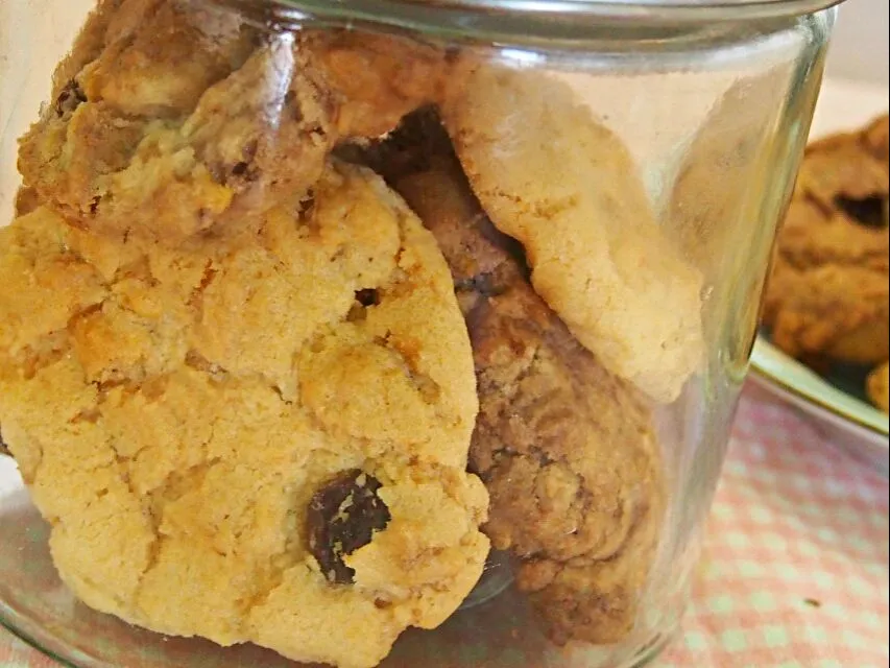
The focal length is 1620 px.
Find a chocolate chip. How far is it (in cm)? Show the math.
Position in the image: (344, 521)
Edge pixels: (325, 576), (362, 471)
Size in the image = sqrt((362 - 325)**2 + (576 - 471)**2) = 111 px
Real size ~ 1.4 cm
Depth = focal length * real size / size in the image = 1620 * 1.4 / 111 = 20.4 cm
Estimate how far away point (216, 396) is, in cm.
20.0
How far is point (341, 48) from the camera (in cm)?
18.9
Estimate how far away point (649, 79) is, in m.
0.206
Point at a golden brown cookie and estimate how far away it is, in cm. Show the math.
Position in the image: (540, 418)
Edge pixels: (424, 117), (628, 630)
Size in the image = sqrt((628 - 424)**2 + (630 - 117)**2) = 552 px
Real size ~ 7.2 cm
Depth = focal length * real size / size in the image = 1620 * 7.2 / 552 = 21.1 cm
